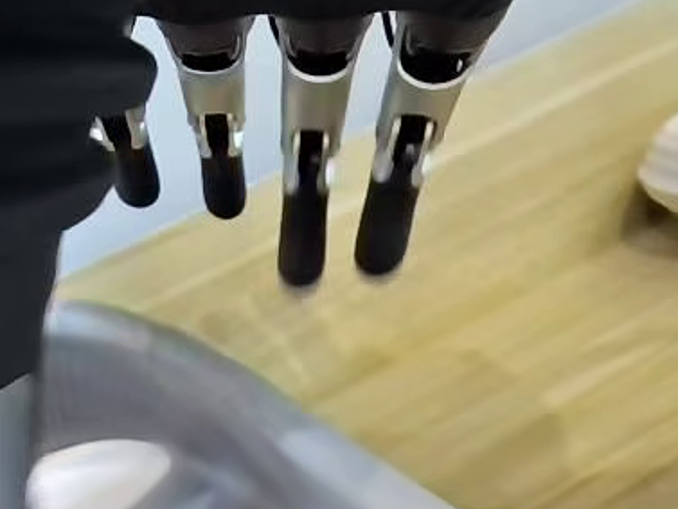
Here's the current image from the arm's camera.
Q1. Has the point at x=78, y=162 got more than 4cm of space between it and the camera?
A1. yep

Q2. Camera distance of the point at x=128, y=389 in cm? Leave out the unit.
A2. 17.5

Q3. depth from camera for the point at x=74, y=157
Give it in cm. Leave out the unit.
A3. 6.0

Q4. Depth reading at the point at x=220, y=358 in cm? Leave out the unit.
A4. 15.5

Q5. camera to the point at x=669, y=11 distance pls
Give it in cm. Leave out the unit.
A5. 38.4

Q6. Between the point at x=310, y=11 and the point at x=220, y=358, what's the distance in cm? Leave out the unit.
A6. 10.0

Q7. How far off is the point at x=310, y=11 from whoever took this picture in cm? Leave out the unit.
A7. 8.4

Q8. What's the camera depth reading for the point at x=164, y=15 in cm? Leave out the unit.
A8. 8.1

